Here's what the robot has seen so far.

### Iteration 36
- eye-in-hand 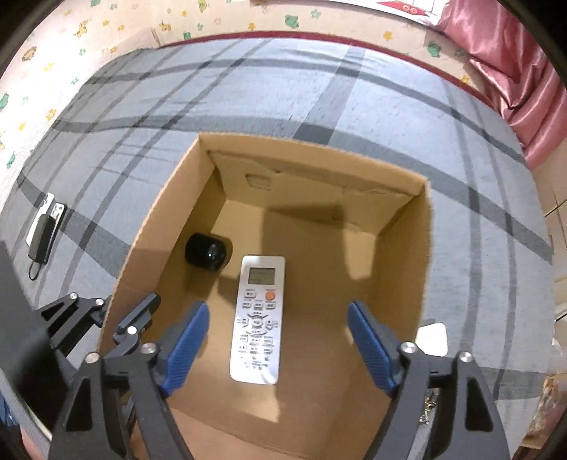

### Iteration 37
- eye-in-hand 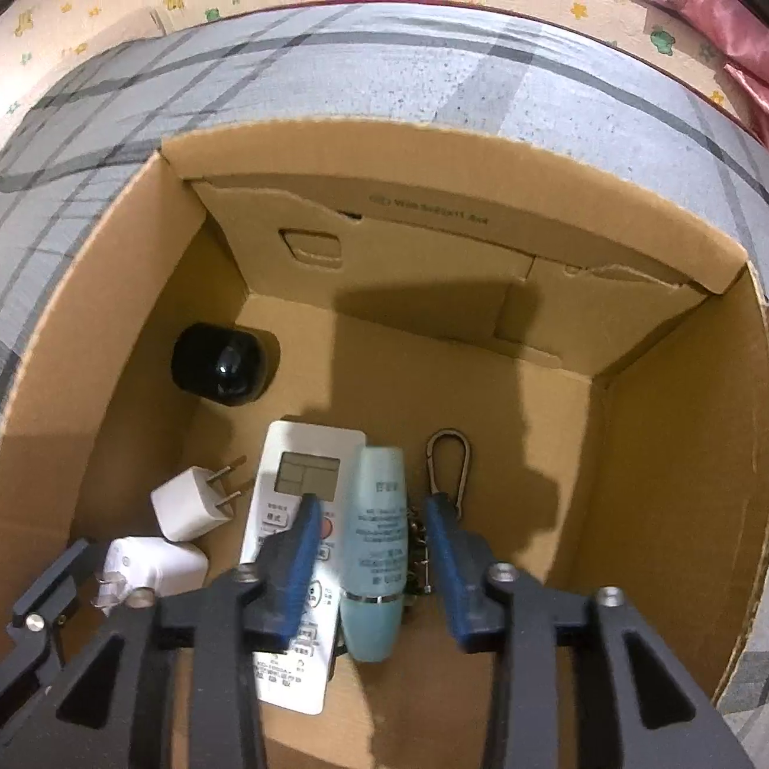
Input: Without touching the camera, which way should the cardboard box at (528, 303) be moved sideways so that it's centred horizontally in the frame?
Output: left
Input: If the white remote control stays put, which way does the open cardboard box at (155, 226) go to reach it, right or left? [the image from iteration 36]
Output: right
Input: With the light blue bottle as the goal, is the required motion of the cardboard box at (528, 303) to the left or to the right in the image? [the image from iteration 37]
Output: left
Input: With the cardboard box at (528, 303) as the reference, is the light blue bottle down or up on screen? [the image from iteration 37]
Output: down
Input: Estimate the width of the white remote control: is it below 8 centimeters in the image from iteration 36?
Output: yes
